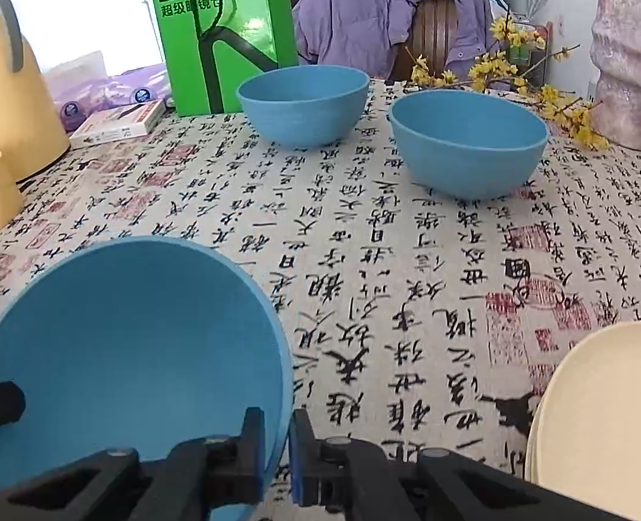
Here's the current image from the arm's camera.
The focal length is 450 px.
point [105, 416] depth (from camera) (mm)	177
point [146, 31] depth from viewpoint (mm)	2471
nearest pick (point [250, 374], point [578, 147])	point [250, 374]
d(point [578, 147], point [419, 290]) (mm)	352
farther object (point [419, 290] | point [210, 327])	point [419, 290]
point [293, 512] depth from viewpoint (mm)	192
